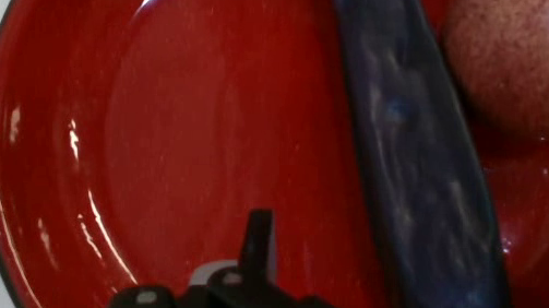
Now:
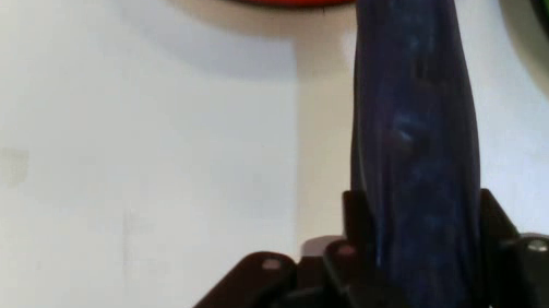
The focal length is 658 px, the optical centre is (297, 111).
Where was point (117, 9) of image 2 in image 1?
out of view
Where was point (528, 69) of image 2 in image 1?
out of view
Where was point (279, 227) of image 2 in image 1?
out of view
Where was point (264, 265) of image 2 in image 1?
on the gripper
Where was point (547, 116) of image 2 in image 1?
out of view
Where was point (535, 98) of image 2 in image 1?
out of view
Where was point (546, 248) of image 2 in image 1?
on the gripper
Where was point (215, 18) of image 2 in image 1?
out of view
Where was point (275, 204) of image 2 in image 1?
out of view
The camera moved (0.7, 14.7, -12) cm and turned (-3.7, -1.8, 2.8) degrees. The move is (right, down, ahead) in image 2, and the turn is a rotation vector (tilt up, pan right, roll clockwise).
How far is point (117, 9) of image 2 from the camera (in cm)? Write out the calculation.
In image 1: out of view, so can't triangulate
Estimated depth ~ 37.4 cm
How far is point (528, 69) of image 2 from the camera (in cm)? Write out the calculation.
In image 1: out of view, so can't triangulate
Estimated depth ~ 33.5 cm
